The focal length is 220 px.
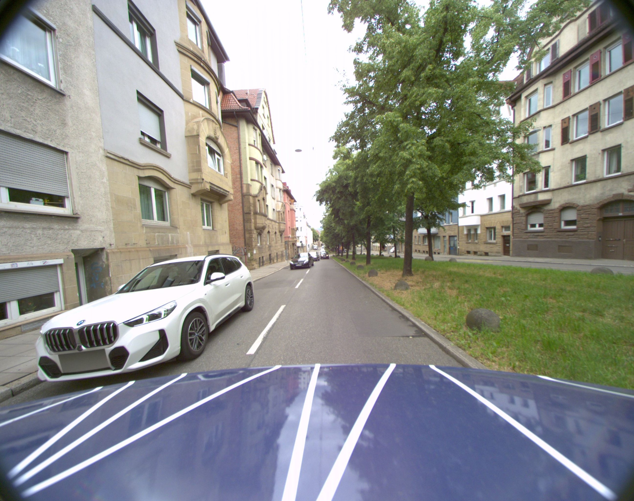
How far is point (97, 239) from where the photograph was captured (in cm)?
656

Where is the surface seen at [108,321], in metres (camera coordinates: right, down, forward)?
(-2.71, 0.89, 2.88)

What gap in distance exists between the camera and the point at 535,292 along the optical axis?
573cm

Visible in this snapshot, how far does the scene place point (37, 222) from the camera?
204 inches

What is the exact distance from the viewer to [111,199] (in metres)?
7.06

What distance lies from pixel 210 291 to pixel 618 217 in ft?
76.3

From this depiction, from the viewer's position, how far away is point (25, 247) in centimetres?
495

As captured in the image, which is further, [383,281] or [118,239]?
[383,281]

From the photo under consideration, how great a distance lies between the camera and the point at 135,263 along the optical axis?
25.4 feet

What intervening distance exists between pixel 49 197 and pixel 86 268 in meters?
2.22

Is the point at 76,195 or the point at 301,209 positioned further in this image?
the point at 301,209

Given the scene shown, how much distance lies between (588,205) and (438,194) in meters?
15.4

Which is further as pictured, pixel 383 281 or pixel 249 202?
pixel 249 202

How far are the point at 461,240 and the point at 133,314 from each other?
113ft

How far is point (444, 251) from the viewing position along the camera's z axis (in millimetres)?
34156

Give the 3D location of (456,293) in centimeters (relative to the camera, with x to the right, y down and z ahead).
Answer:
(408, 120, 657)

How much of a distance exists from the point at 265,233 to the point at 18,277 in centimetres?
2074

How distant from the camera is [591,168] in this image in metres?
15.1

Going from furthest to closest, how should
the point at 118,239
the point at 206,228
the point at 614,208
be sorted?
the point at 614,208, the point at 206,228, the point at 118,239

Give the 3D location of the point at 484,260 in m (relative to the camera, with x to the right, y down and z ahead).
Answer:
(16.40, 0.70, 21.97)

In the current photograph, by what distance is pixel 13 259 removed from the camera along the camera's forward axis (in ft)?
15.6

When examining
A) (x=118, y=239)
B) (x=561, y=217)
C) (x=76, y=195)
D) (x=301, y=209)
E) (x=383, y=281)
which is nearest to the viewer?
(x=76, y=195)

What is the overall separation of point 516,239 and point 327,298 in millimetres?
23122
